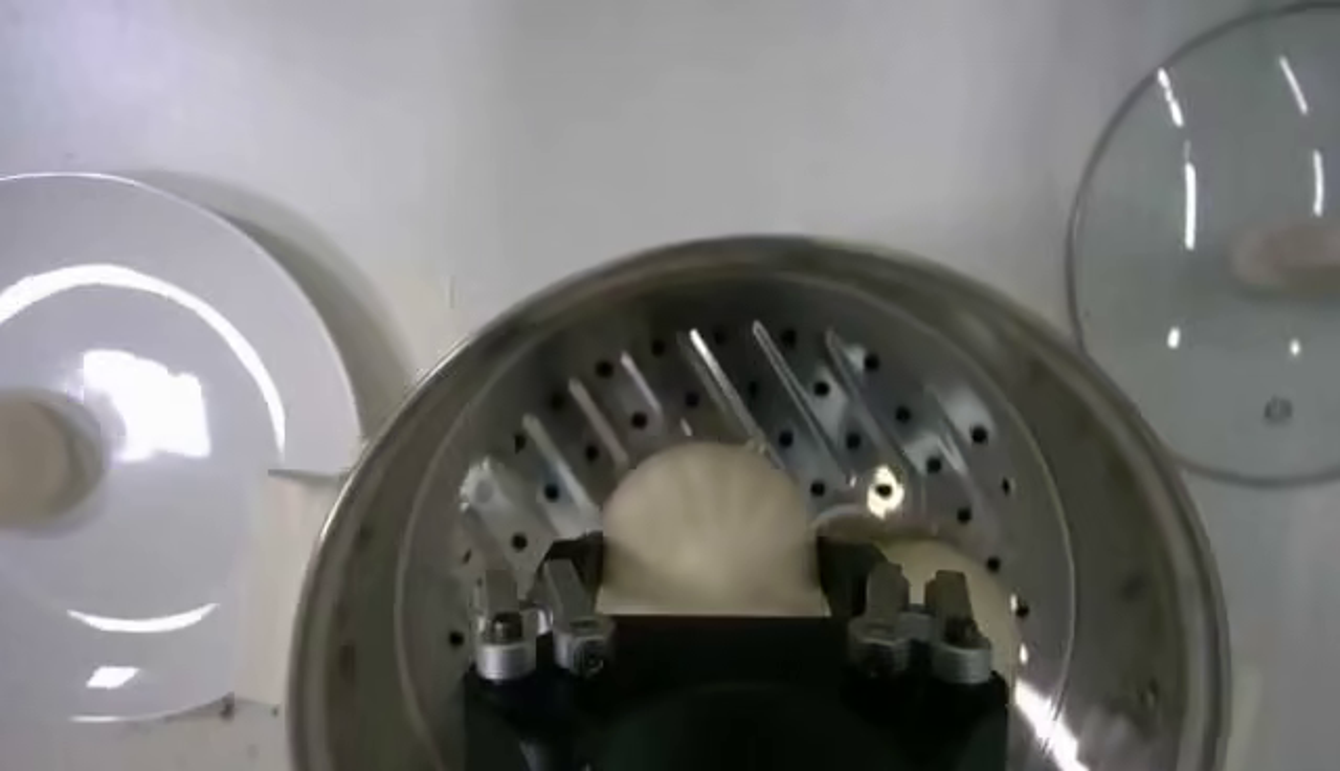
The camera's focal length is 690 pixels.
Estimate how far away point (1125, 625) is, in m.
0.253
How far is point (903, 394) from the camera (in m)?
0.278
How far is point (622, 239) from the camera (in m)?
0.412
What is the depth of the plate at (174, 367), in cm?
41.3
